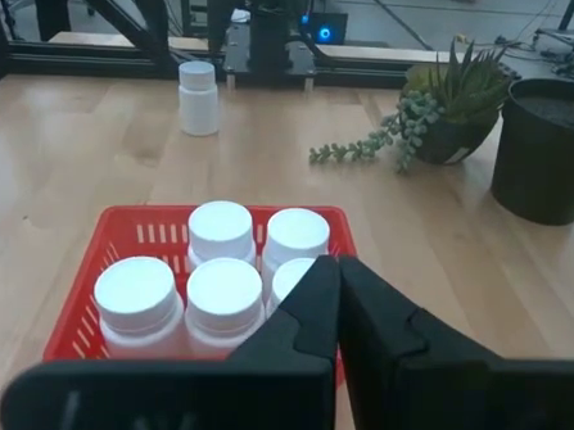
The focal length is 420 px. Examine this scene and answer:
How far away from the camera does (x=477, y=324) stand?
0.283m

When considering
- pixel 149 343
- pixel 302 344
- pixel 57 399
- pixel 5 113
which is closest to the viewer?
pixel 57 399

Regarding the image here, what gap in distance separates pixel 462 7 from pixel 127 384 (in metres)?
5.242

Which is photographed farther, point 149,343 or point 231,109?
point 231,109

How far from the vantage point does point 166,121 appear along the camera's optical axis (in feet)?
1.588

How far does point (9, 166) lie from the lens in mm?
395

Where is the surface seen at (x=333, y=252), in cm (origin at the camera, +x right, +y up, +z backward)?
(3.0, -2.4, -26.6)

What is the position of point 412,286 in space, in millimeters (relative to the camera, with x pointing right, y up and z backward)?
(93, -53, -306)

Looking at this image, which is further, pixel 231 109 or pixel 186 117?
pixel 231 109

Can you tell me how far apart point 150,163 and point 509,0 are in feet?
16.414

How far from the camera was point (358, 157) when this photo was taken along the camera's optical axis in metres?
0.445

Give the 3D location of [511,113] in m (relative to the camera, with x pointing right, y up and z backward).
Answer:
(0.191, 0.086, -0.346)

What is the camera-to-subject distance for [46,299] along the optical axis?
278mm

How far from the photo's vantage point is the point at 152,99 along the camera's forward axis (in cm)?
52.6

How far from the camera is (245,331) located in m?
0.203

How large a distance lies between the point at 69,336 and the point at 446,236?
287mm

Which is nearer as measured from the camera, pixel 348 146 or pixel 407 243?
pixel 407 243

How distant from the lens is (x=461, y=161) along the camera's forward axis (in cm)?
45.3

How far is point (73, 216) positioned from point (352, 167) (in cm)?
26.1

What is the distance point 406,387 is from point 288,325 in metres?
0.020

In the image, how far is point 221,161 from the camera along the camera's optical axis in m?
0.424

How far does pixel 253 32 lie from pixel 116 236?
1.289ft

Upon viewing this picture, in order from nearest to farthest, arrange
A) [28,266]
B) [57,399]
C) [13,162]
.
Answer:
[57,399] → [28,266] → [13,162]
